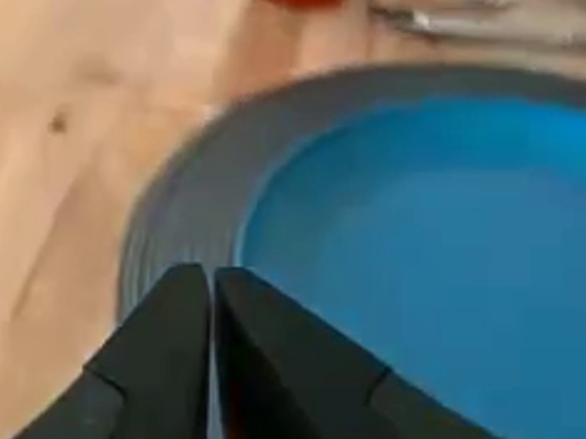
Camera distance of point (300, 337)? No need to be exact. Reply in plain English.
The depth at point (300, 337) is 84 millimeters.
Camera distance of point (422, 78)? No need to be exact. Reply in plain English.
The depth at point (422, 78) is 488 millimeters.
Camera distance of point (502, 188)? No need to be exact. Reply in plain English.
The depth at point (502, 188) is 422 millimeters.
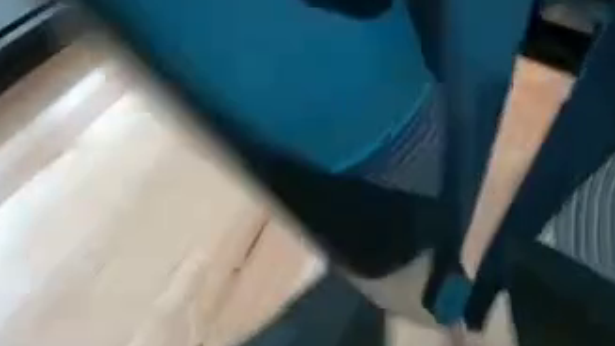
Camera distance of point (288, 345)? No need to be exact. Reply in plain English.
The depth at point (288, 345) is 67 millimeters.
Camera distance of point (587, 299)? No need to be exact. Reply in plain English.
The depth at point (587, 299) is 73 millimeters.
Camera distance of point (570, 267)? No need to be exact. Reply in plain English.
The depth at point (570, 267) is 84 millimeters.
